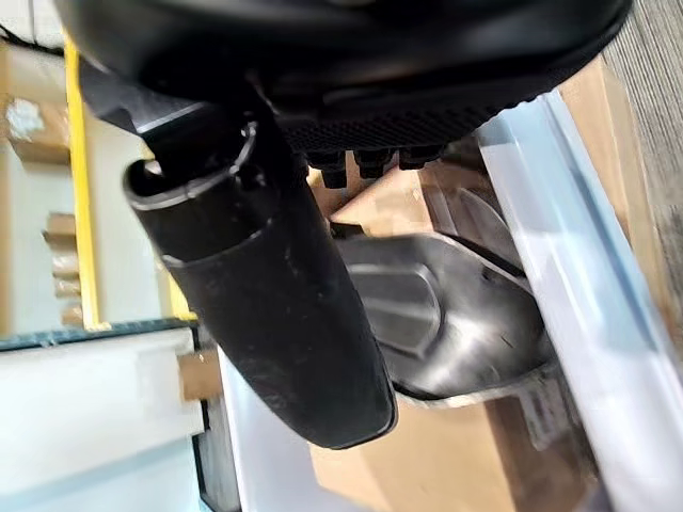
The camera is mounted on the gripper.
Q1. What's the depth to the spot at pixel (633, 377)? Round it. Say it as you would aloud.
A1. Eleven centimetres

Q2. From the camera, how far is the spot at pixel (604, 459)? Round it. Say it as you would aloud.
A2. Eleven centimetres

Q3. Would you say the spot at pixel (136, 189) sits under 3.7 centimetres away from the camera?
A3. No

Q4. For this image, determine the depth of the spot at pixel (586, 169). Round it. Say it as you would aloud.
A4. Twelve centimetres

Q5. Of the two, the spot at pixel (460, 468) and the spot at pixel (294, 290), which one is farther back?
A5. The spot at pixel (460, 468)

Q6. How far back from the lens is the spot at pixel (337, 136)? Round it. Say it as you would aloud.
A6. Seven centimetres

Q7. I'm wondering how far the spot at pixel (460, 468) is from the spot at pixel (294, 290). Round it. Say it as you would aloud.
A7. Twenty-four centimetres

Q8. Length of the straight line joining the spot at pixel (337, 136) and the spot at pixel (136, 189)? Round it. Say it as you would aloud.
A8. Four centimetres

